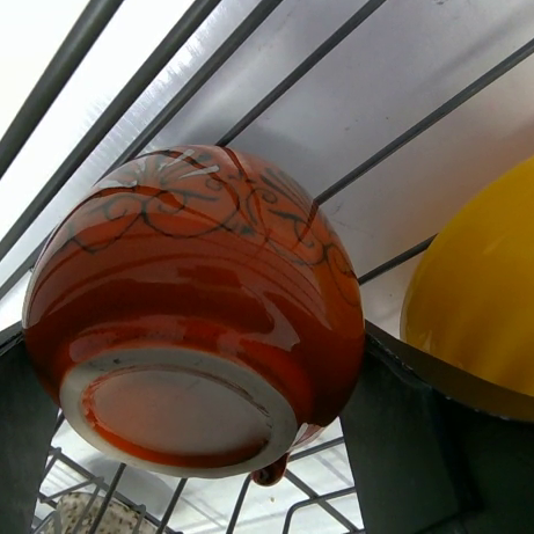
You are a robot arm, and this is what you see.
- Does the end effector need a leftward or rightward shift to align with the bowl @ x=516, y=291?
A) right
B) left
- A
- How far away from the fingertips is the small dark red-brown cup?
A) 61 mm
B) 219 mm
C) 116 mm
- A
